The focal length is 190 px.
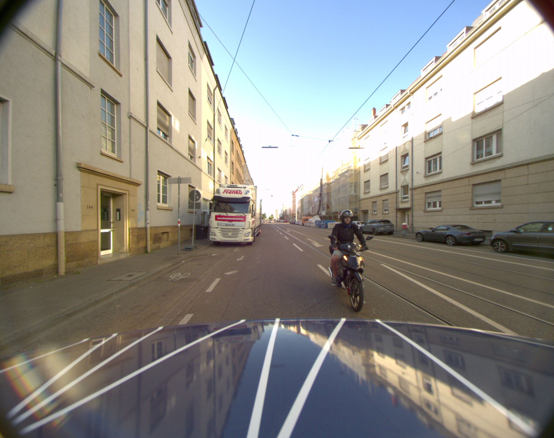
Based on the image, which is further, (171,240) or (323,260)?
(171,240)

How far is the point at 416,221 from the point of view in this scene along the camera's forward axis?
19248 mm

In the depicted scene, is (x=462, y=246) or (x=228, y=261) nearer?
(x=228, y=261)

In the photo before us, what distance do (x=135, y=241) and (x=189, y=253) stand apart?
214cm

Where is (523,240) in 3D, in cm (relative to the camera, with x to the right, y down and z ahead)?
(1050, 84, 831)

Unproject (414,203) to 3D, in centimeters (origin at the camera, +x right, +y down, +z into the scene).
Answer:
(1357, -171, 1939)

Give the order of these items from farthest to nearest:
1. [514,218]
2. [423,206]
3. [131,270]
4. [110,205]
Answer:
[423,206] > [514,218] > [110,205] > [131,270]

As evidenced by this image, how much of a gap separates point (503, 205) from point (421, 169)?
300 inches

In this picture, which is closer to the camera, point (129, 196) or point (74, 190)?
point (74, 190)

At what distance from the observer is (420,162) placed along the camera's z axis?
61.0 feet

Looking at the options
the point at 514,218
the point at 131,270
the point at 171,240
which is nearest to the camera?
the point at 131,270

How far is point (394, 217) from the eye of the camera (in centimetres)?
2257

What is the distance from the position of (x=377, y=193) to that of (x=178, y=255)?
25.5 m

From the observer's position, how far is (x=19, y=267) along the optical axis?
414cm

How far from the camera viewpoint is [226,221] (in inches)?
424

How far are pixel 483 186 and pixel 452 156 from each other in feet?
11.0

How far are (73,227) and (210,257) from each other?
14.5 ft

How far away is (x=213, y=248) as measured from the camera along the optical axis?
36.9ft

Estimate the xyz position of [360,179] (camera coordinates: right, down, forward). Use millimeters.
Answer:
(12922, -6483, 30693)

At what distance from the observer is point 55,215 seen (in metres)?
4.76

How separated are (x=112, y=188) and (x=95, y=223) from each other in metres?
1.35

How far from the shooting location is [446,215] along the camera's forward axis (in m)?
16.0

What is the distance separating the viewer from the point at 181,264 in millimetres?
7225
